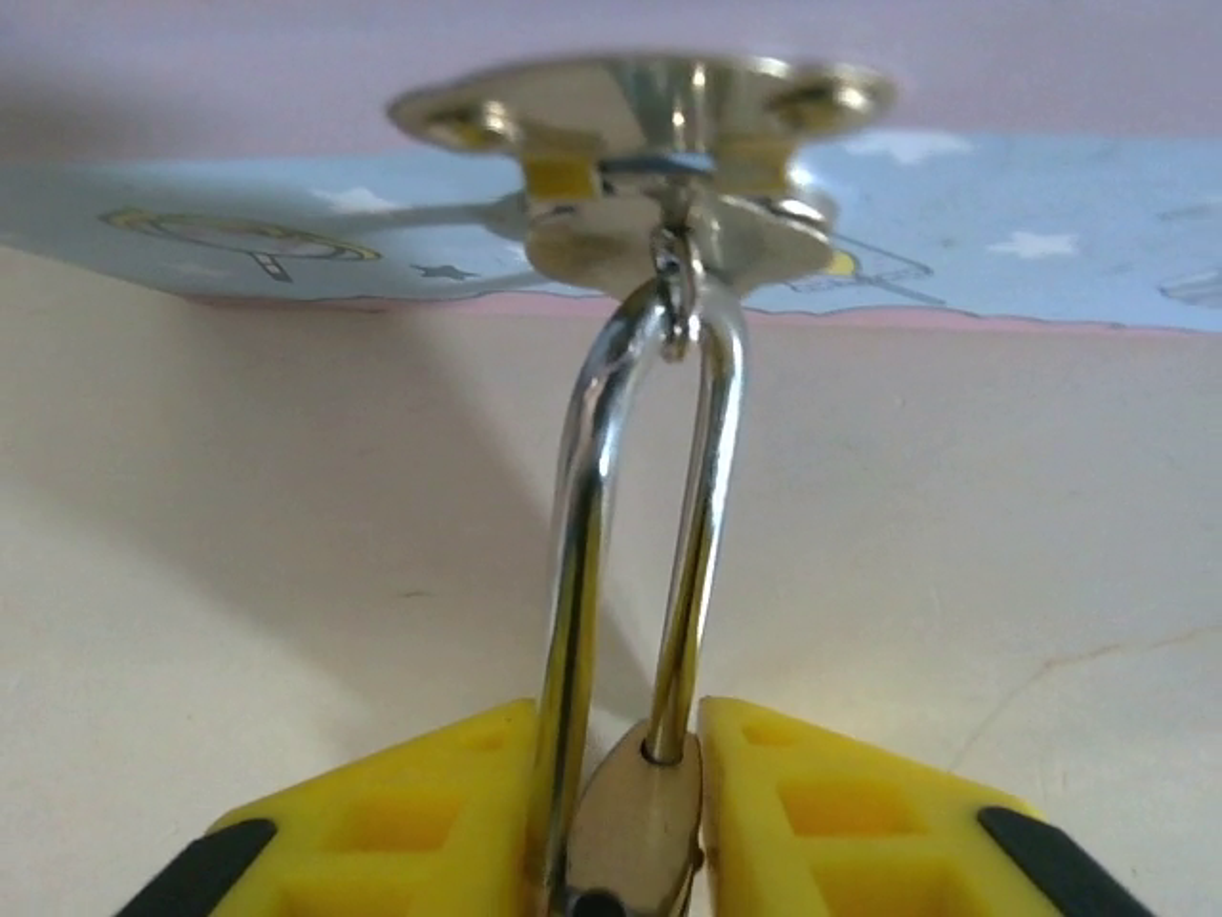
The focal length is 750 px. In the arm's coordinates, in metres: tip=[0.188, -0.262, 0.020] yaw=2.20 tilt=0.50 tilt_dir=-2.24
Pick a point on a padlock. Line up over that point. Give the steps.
Padlock: pixel (638, 839)
Where the gripper would land: (624, 737)
Gap right in the image ≈ 0.004 m
Gap up in the image ≈ -0.003 m
Image right, in the arm's axes = (cos(yaw), sin(yaw)) = (cos(2.20), sin(2.20)) = (-0.589, 0.808)
Image up, in the arm's axes = (-sin(yaw), cos(yaw)) = (-0.808, -0.589)
Move = gap right × image right + gap up × image up = 0.004 × (-0.589, 0.808) + (-0.003) × (-0.808, -0.589) = (0.000, 0.005) m
Target = tip + move = (0.188, -0.262) + (0.000, 0.005) = (0.188, -0.257) m
Distance to move = √(0.000² + 0.005²) = 0.005 m
Lined up already (within 0.02 m)? 0.005 < 0.02, so yes
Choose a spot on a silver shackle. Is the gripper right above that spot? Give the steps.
Silver shackle: pixel (585, 514)
Where the gripper would land: (624, 737)
Gap right in the image ≈ 0.000 m
Gap up in the image ≈ 0.029 m
Image right, in the arm's axes = (cos(yaw), sin(yaw)) = (cos(2.20), sin(2.20)) = (-0.589, 0.808)
Image up, in the arm's axes = (-sin(yaw), cos(yaw)) = (-0.808, -0.589)
Move = gap right × image right + gap up × image up = 0.000 × (-0.589, 0.808) + 0.029 × (-0.808, -0.589) = (-0.023, -0.017) m
Target = tip + move = (0.188, -0.262) + (-0.023, -0.017) = (0.165, -0.279) m
Distance to move = √((-0.023)² + (-0.017)²) = 0.029 m
Lined up (within 0.02 m)? 0.029 ≥ 0.02, so no
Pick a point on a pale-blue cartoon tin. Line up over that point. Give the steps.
Pale-blue cartoon tin: pixel (1070, 270)
Where the gripper would land: (624, 737)
Gap right in the image ≈ 0.044 m
Gap up in the image ≈ 0.051 m
Image right, in the arm's axes = (cos(yaw), sin(yaw)) = (cos(2.20), sin(2.20)) = (-0.589, 0.808)
Image up, in the arm's axes = (-sin(yaw), cos(yaw)) = (-0.808, -0.589)
Move = gap right × image right + gap up × image up = 0.044 × (-0.589, 0.808) + 0.051 × (-0.808, -0.589) = (-0.067, 0.006) m
Target = tip + move = (0.188, -0.262) + (-0.067, 0.006) = (0.121, -0.256) m
Distance to move = √((-0.067)² + 0.006²) = 0.067 m
Lined up already (within 0.02 m)? 0.067 ≥ 0.02, so no
